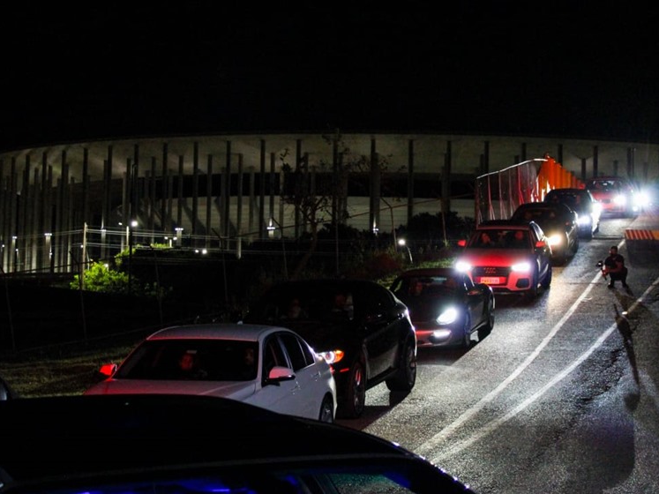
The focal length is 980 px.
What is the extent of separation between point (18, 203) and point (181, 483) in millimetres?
81191

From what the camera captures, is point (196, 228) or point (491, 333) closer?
point (491, 333)

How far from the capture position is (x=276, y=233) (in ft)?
224

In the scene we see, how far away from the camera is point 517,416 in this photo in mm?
11866

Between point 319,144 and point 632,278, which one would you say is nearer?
point 632,278

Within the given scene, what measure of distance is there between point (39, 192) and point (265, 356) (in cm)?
6742

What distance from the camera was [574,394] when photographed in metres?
13.2

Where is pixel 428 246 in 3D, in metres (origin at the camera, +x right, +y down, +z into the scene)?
(3.43, -0.02, 33.96)

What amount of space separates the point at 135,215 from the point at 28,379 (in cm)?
5200

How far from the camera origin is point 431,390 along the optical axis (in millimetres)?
14125

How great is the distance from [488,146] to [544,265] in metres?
37.5

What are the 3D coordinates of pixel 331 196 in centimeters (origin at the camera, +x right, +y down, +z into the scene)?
(7, -187, 3619)

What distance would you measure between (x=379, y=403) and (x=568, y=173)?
137ft

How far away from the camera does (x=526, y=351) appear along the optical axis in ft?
56.0

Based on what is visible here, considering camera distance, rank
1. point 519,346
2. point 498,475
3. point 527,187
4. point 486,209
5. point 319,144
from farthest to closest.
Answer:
point 319,144 → point 527,187 → point 486,209 → point 519,346 → point 498,475

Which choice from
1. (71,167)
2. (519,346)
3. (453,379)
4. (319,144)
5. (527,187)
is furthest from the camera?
(71,167)

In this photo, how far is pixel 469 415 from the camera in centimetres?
1211

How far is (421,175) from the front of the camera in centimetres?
7611

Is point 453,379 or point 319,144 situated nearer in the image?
point 453,379

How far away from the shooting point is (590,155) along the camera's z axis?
214 ft

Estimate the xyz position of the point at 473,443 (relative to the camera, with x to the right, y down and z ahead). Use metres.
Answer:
(1.54, 2.10, 10.45)

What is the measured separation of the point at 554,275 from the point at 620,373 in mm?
13286

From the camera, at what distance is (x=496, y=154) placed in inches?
2589
